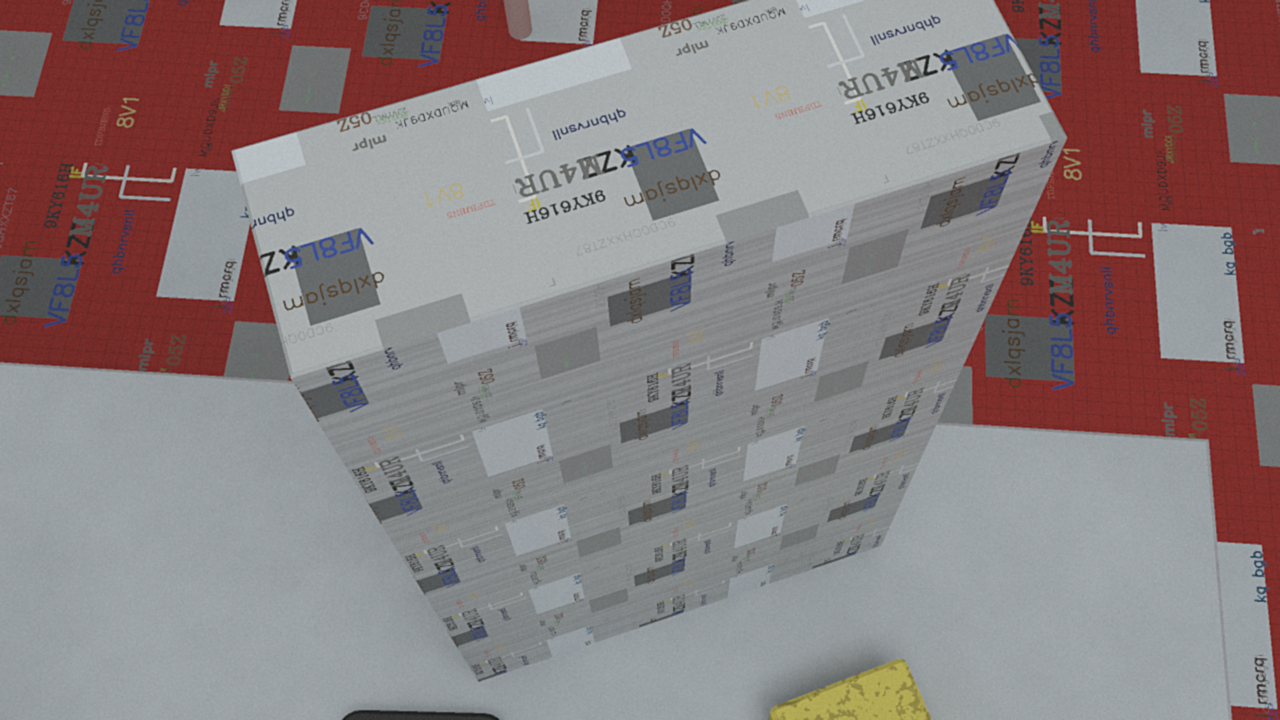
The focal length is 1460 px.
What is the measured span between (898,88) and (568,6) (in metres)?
1.47

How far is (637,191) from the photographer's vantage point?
321mm

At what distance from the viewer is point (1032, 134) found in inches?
12.78

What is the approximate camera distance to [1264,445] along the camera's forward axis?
150.6cm

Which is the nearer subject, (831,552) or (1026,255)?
(831,552)

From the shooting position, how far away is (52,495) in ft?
2.08

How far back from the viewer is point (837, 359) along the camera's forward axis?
1.319ft

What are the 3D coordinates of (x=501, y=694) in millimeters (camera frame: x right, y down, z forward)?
(-57, 137, 597)

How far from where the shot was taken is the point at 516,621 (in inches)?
21.04

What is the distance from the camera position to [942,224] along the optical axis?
34.5 cm

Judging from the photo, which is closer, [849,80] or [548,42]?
[849,80]

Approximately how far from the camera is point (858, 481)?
1.699ft

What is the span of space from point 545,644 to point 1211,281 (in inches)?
47.85

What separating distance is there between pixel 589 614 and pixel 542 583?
0.06 m

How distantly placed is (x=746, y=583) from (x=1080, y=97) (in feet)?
4.07

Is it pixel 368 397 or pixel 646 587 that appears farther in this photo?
pixel 646 587

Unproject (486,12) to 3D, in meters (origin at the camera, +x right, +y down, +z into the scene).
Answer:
(-0.184, -0.416, 1.746)
